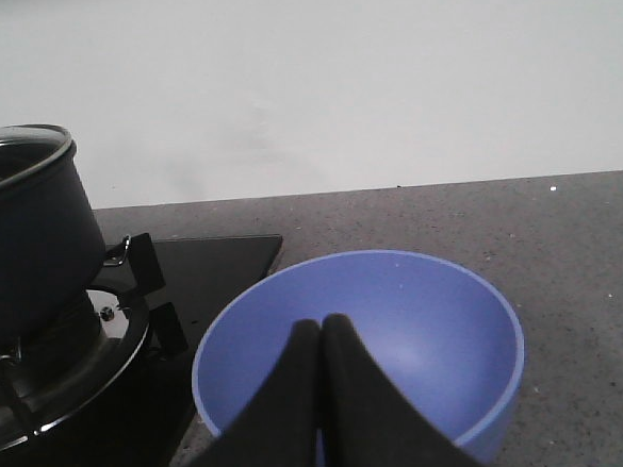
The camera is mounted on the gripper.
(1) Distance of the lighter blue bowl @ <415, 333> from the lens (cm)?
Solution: 30.4 cm
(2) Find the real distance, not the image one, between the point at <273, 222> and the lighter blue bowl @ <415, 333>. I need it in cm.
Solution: 25.1 cm
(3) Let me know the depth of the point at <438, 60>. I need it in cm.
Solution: 49.9 cm
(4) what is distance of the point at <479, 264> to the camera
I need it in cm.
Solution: 40.2 cm
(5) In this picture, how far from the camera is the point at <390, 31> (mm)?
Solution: 496 mm
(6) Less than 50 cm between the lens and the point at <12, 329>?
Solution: Yes
